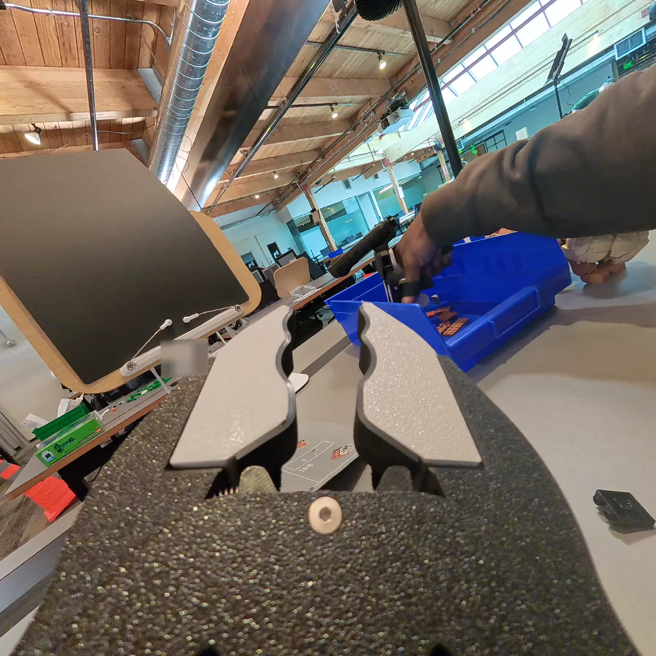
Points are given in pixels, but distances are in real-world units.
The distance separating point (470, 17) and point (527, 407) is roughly 252.6 in.
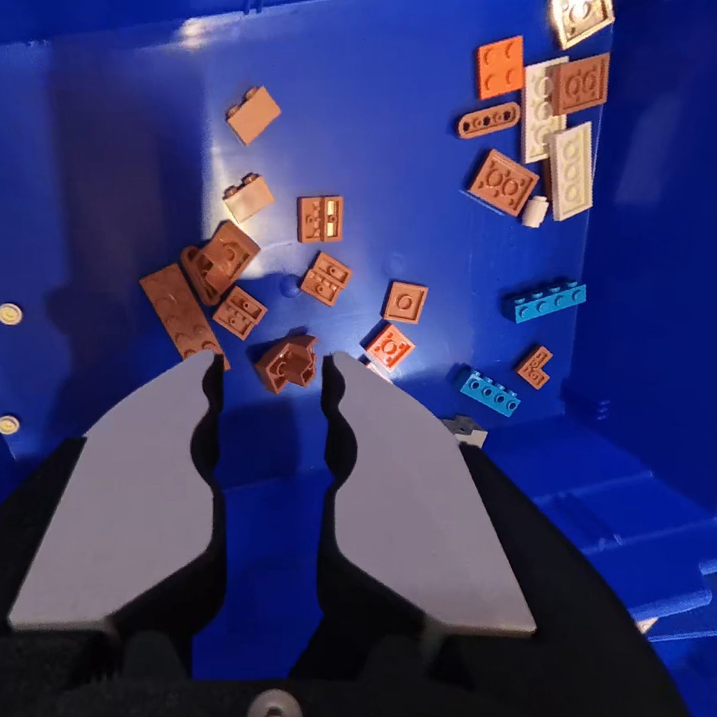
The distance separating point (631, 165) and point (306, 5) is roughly 5.2 in.
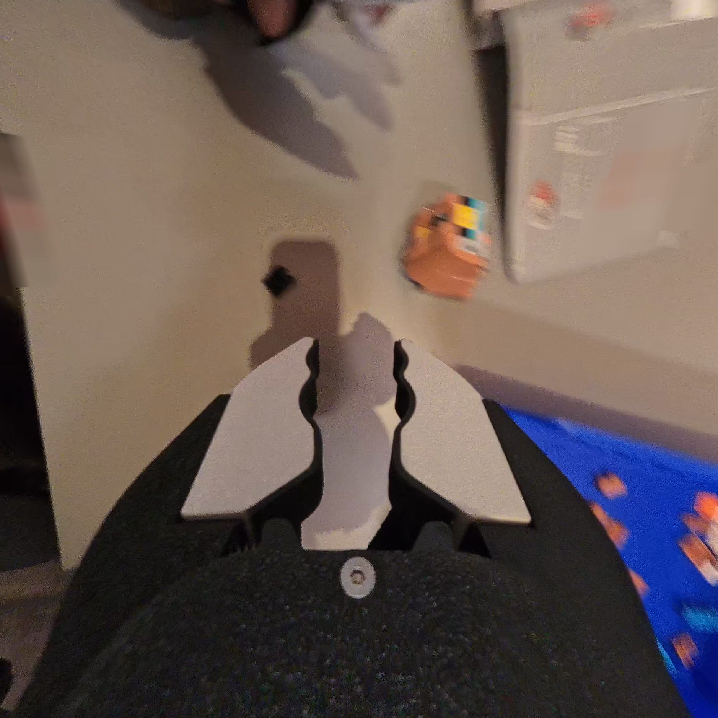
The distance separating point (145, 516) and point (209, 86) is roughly 10.5 in.
